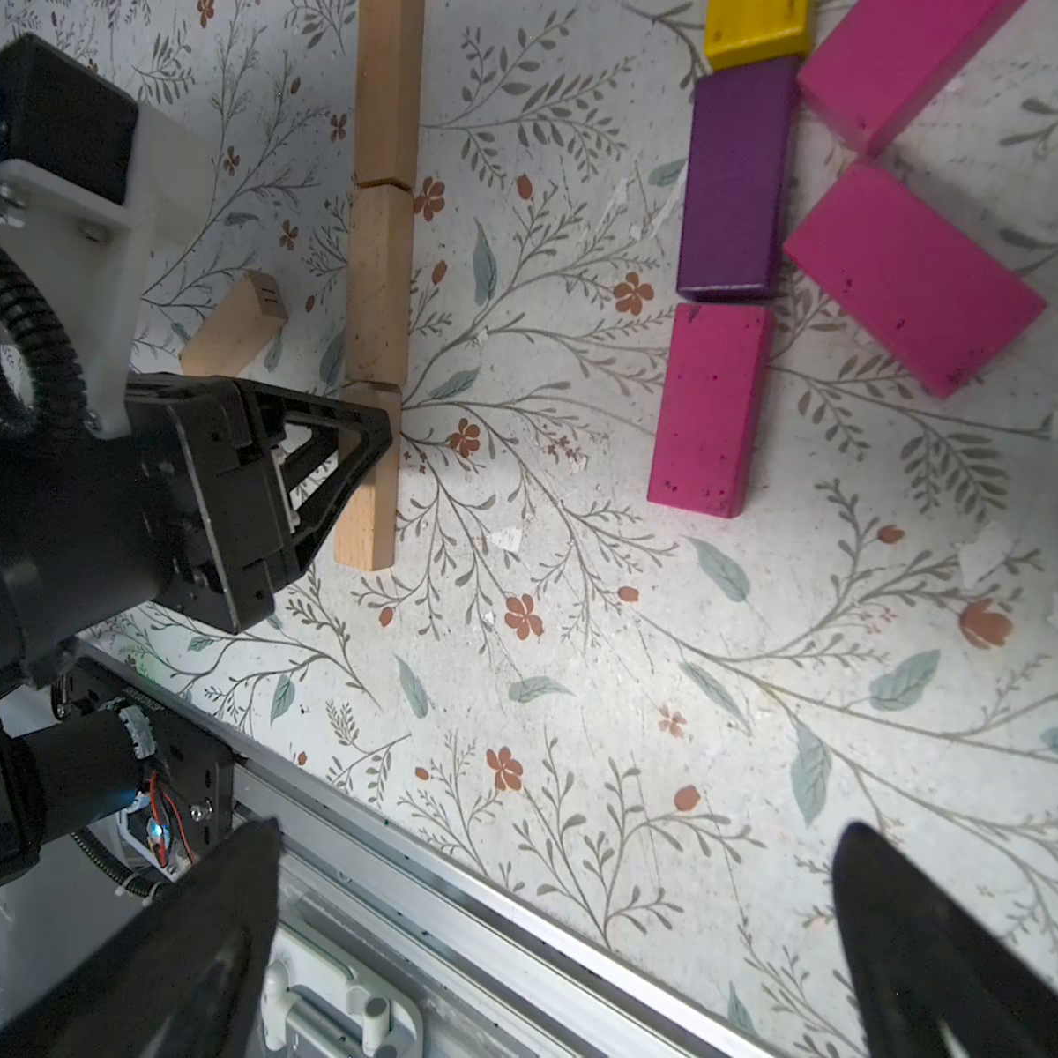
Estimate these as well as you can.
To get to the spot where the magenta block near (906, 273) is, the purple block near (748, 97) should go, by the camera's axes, 36 millimetres to the right, 55 millimetres down and 17 millimetres back.
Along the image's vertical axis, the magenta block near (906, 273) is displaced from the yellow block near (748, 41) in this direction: down.
